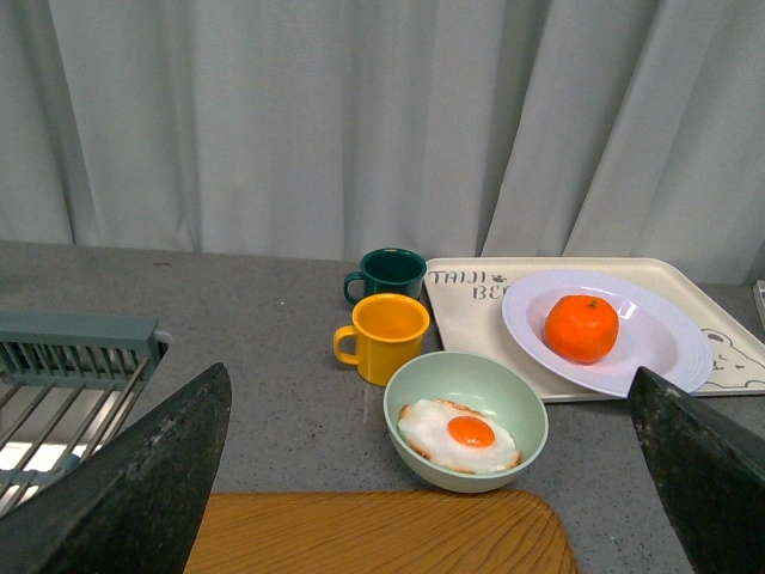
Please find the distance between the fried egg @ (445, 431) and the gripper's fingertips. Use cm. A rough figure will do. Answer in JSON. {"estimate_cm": 33}
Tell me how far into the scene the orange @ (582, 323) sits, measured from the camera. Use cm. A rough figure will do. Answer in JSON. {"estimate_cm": 50}
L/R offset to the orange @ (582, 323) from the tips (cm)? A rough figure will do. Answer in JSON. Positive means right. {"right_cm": 20}
